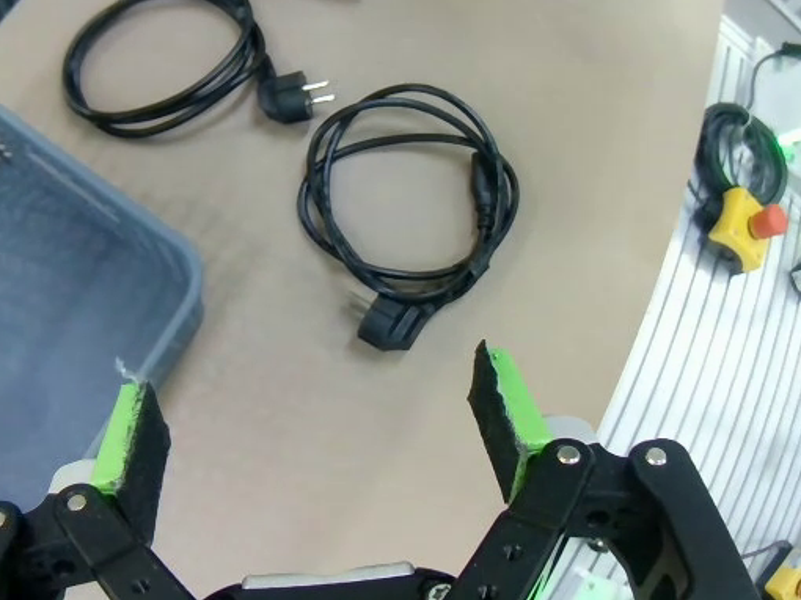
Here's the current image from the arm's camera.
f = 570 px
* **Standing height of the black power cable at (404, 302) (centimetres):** 3.2
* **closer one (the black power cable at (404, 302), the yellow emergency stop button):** black power cable
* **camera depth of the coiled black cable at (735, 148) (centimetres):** 61.9
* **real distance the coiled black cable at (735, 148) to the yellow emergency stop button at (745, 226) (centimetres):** 13.3
